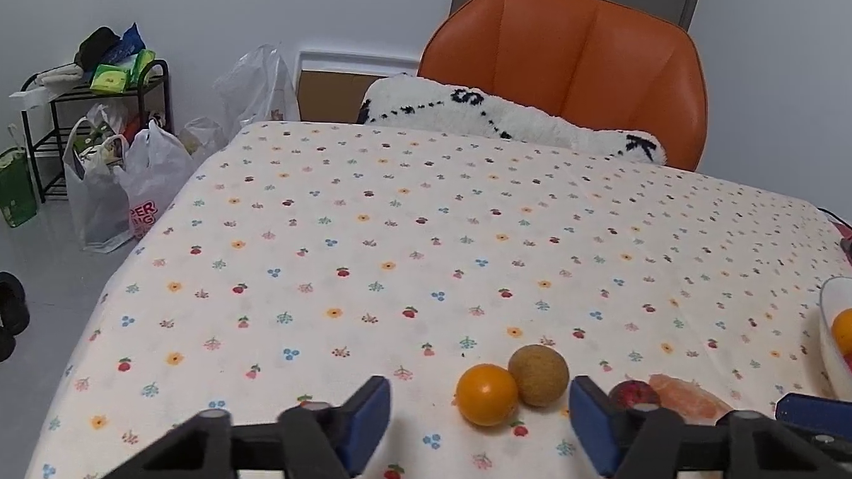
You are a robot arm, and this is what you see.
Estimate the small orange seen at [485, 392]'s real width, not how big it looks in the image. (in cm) 2.4 cm
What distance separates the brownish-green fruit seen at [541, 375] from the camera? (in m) 0.190 m
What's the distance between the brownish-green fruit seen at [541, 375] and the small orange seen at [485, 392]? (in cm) 2.7 cm
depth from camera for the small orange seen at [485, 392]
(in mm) 176 mm
